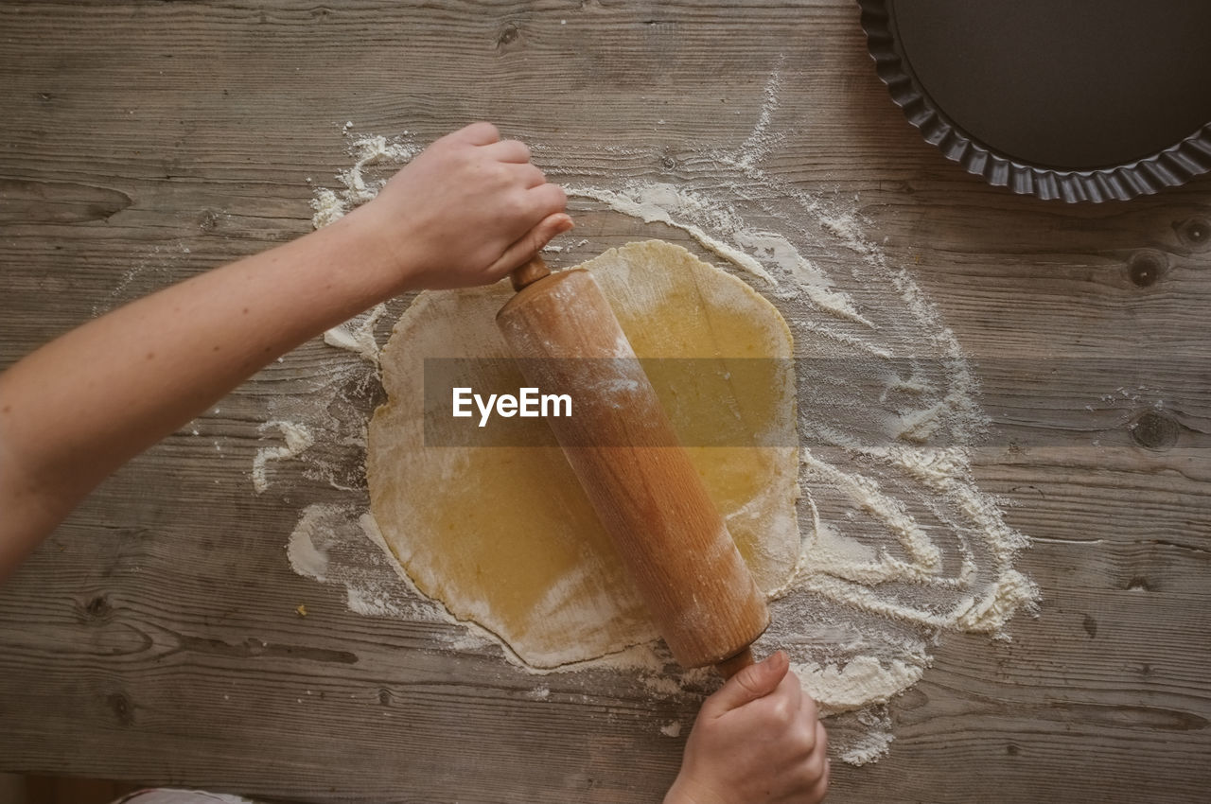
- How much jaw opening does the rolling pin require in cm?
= 5.5
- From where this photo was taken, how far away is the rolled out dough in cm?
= 56.9
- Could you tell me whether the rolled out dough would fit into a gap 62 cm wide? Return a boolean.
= true
